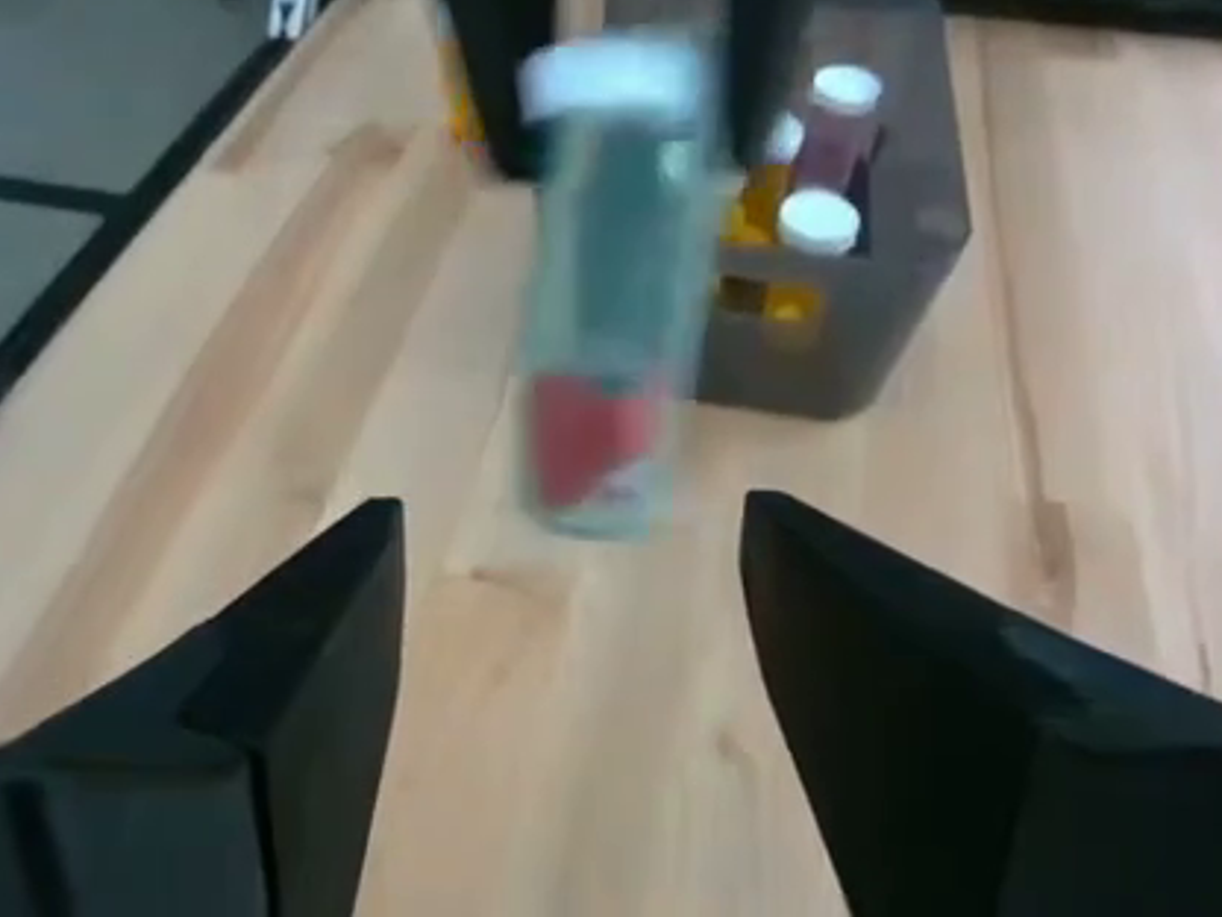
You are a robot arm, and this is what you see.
Prompt: If the only one of the cap at (818, 216) and the bottle at (615, 89) left unmoved is the one nearest the lens, is the bottle at (615, 89) left unmoved?
[A] no
[B] yes
Response: [B] yes

Prompt: Turn the picture upside down. Is the bottle at (615, 89) now to the right or left of the cap at (818, 216)?
[A] left
[B] right
Response: [B] right

Prompt: If an ultrasonic sensor beside the lens pinged both, which echo would return last: the bottle at (615, 89) or the cap at (818, 216)?
[A] the bottle
[B] the cap
Response: [B] the cap

Prompt: With a barrier placed midway between the cap at (818, 216) and the bottle at (615, 89), which side of it in the image, left or right, would the arm reach to grab the cap at (818, 216)?
[A] right
[B] left
Response: [A] right

